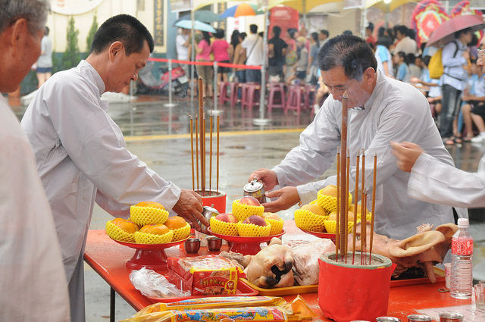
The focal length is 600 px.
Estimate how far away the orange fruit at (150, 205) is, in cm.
206.2
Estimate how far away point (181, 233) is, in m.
2.018
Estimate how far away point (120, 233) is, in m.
1.977
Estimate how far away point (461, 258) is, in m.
1.725
